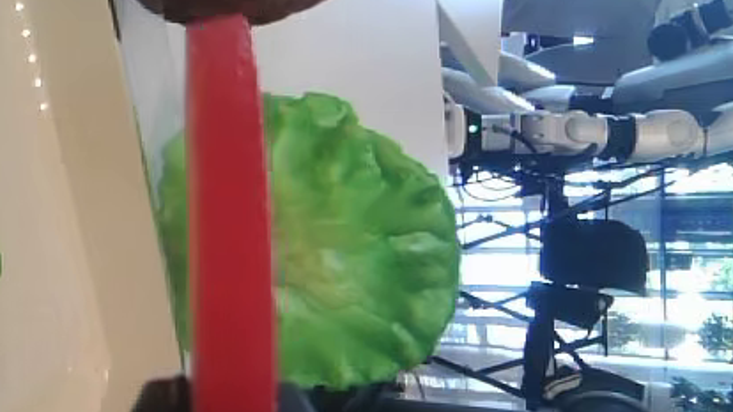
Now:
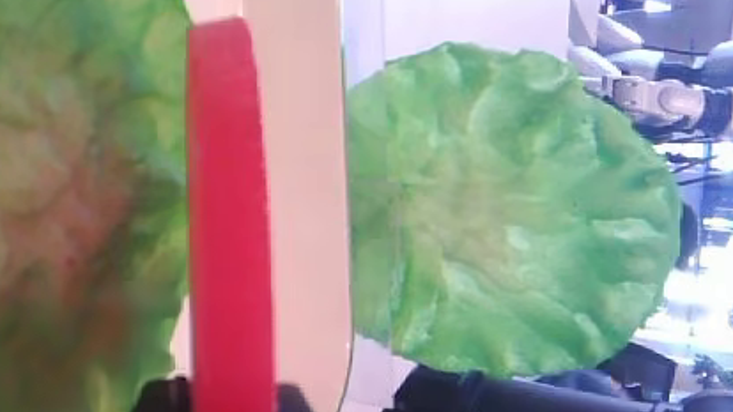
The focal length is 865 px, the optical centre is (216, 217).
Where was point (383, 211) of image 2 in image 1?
hidden
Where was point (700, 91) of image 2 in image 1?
[603, 119]
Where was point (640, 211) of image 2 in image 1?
[424, 225]
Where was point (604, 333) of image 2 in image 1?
[416, 338]
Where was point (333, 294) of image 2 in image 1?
[158, 322]
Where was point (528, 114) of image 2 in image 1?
[320, 148]
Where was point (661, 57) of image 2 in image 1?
[572, 90]
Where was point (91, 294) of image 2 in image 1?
out of view
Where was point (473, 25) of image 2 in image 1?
[321, 75]
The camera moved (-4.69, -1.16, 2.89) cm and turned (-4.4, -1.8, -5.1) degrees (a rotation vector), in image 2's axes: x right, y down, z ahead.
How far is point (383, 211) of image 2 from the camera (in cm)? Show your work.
Same point in image 1: hidden, so can't triangulate
Estimated depth: about 28.6 cm
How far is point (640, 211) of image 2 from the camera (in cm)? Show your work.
Same point in image 1: (424, 225)
Lens distortion: small
With the camera's turn undone = (424, 225) rotated by (4.4, 1.8, 5.1) degrees = (455, 178)
Parallax in x = 455 - 640 = -185 px
Pixels from centre = 455 - 216 = 239 px
Depth = (focal length * move right - pixels from centre * move ahead) / parallax = (865 * (-4.69) - 239 * 2.89) / (-185) = (-4056.85 - 690.71) / (-185) = -4747.56 / (-185) = 25.7 cm
